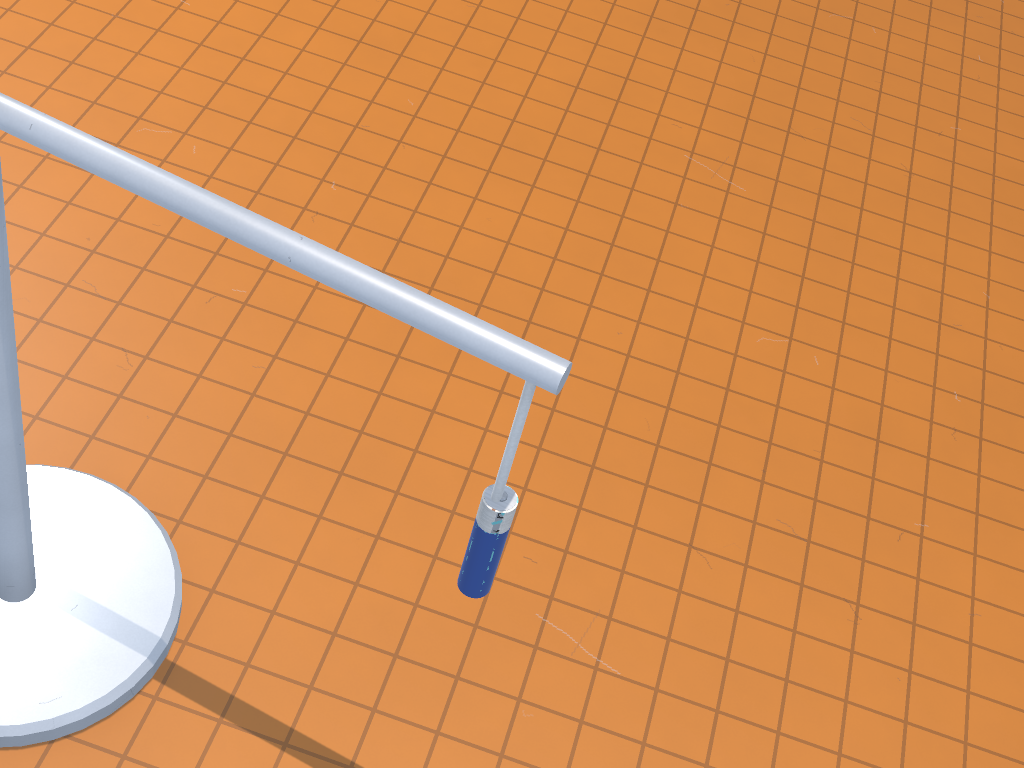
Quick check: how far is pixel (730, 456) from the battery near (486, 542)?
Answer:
0.324 m
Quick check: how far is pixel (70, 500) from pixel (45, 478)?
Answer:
0.016 m
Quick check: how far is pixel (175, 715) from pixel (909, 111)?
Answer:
0.652 m
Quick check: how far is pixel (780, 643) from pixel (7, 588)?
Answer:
0.333 m
